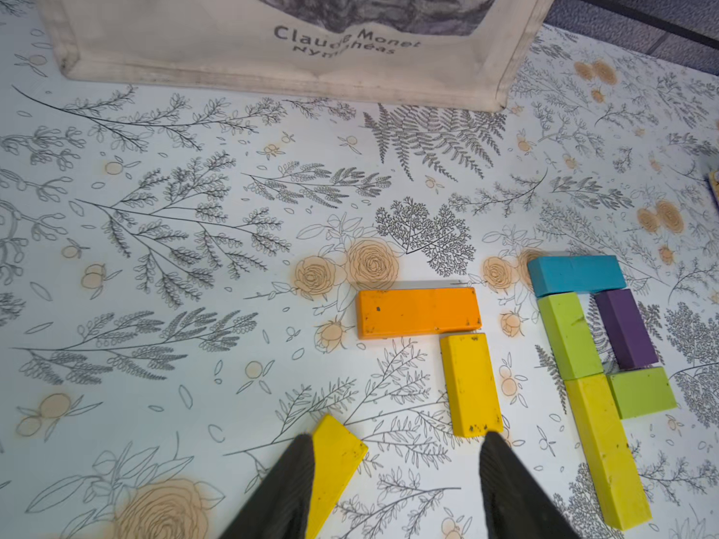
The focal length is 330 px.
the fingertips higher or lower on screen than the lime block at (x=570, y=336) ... Lower.
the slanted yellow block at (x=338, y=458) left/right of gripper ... Left.
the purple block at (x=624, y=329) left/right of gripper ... Right.
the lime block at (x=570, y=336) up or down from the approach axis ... Down.
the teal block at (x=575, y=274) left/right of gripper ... Right.
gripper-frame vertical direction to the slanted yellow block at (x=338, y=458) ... Down.
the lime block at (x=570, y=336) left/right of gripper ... Right.
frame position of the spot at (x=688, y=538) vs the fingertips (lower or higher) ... Lower.
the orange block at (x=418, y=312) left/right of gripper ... Right.
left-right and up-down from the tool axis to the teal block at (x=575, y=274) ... Right: 15.4cm, then down: 4.5cm.
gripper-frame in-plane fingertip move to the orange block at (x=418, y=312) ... Right: 1.8cm, then down: 4.0cm.
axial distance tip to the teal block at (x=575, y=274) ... 17.9cm.
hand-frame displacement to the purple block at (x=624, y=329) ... Right: 19.3cm, then down: 8.1cm, then forward: 15.7cm.
